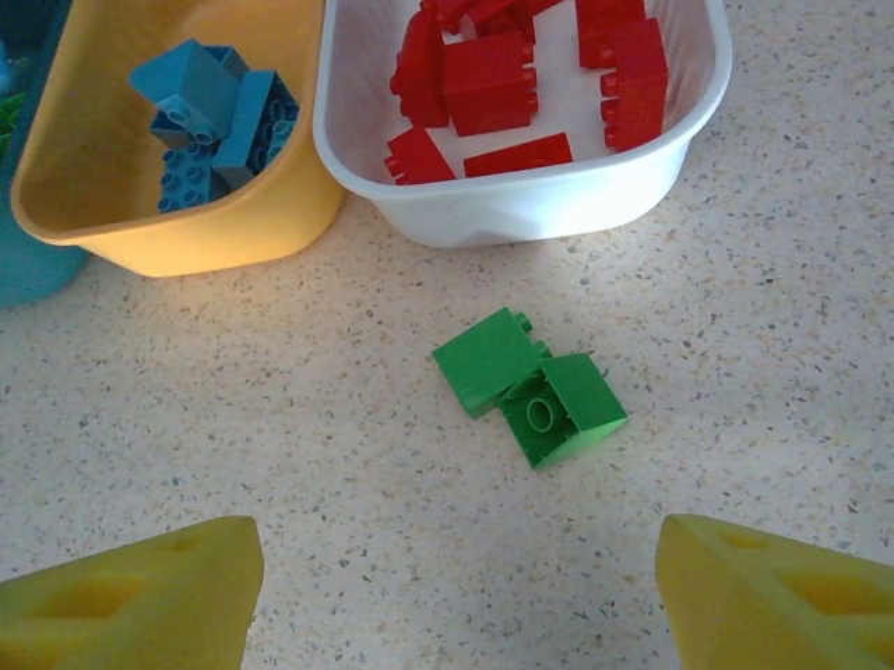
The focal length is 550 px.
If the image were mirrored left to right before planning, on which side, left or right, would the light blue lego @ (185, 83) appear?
Right.
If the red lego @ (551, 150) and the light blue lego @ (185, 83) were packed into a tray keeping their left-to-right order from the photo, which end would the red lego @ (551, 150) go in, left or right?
Right.
